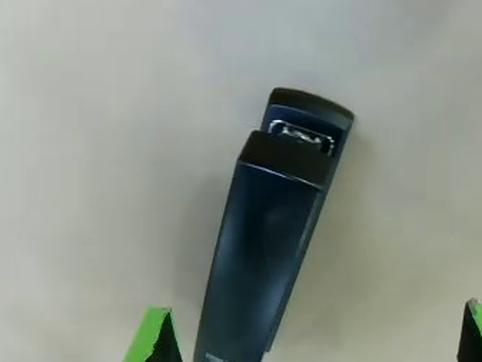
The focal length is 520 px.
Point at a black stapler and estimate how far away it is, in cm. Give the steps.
Pixel: (288, 160)
Opposite edges: (224, 219), (306, 248)
Apparent size = sqrt((306 - 224)**2 + (248 - 219)**2) = 87 px
Real size ~ 2.7 cm
Depth = focal length * real size / apparent size = 520 * 2.7 / 87 = 16.1 cm
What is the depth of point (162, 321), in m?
0.123
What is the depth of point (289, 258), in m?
0.160
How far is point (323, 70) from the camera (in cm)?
19.3
